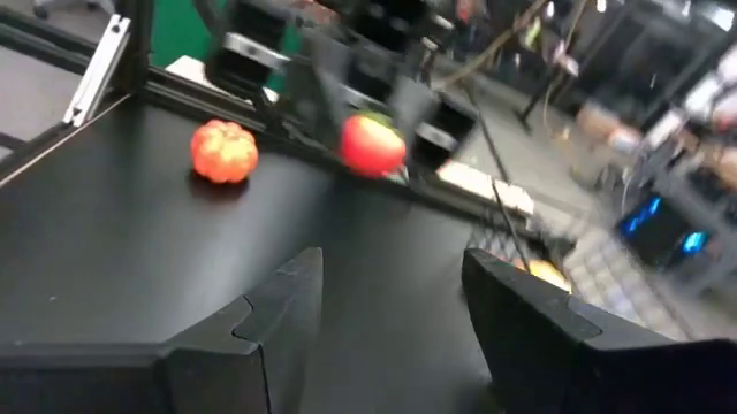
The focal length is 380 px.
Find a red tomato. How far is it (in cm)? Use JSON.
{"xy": [223, 150], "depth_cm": 44.7}
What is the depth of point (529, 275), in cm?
8.5
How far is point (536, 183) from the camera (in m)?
3.093
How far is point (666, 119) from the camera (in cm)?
391.8
